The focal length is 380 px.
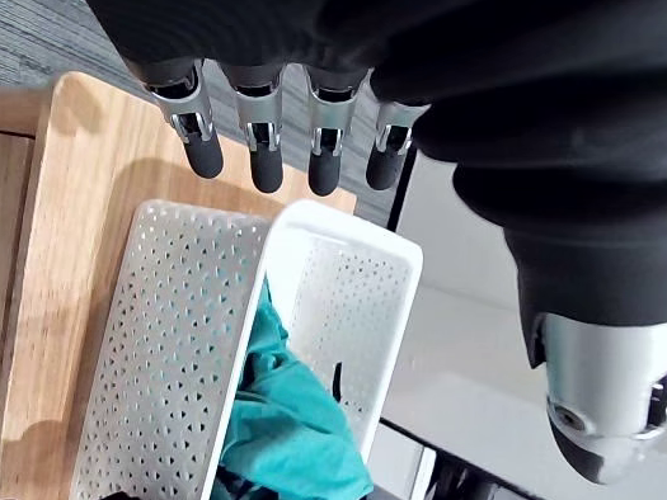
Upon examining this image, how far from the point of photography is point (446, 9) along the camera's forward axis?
51 millimetres

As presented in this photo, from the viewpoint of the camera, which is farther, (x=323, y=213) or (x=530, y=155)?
(x=323, y=213)

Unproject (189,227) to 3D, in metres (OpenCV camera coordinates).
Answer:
(-0.096, -0.015, 0.259)

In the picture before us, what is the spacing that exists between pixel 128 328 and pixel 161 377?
4.8 cm

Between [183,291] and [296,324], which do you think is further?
[296,324]

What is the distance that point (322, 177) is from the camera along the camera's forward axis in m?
0.181

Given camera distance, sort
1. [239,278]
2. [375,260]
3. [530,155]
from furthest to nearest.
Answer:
[375,260], [239,278], [530,155]

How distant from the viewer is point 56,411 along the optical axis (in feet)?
0.938

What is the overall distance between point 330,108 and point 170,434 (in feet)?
0.763

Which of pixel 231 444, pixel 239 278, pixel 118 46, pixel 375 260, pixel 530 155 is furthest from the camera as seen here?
pixel 375 260

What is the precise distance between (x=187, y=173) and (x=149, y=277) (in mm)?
90

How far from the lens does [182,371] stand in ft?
0.835

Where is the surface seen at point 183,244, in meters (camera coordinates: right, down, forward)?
(-0.100, -0.004, 0.261)

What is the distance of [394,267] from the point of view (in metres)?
0.430

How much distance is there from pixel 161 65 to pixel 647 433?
0.150 meters

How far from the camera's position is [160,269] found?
27.1 cm

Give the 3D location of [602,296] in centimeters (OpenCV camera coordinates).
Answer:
(5.0, 0.9, 7.1)

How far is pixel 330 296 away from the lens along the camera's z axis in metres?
0.470

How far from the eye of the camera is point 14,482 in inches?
10.80

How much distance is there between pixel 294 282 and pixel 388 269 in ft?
0.394

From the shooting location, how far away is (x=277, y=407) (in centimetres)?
35.1

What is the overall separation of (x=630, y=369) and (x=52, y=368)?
329mm

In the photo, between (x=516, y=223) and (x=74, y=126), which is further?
(x=74, y=126)
